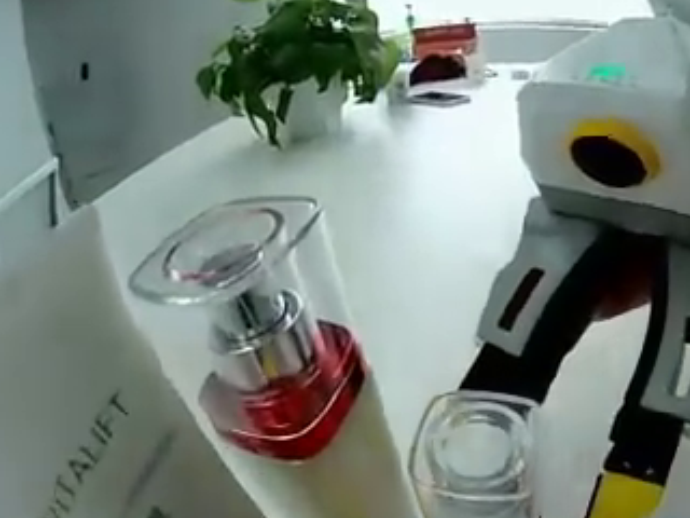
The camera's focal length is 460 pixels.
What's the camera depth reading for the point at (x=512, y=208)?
approximately 44.8 cm
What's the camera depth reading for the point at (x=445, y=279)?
approximately 36.1 cm
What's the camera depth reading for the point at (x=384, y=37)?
approximately 86.2 cm
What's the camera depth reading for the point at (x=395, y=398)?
approximately 26.4 cm
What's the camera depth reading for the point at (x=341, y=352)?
approximately 11.3 cm
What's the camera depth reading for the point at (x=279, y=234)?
approximately 9.6 cm
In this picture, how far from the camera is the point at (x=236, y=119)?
approximately 138.4 cm
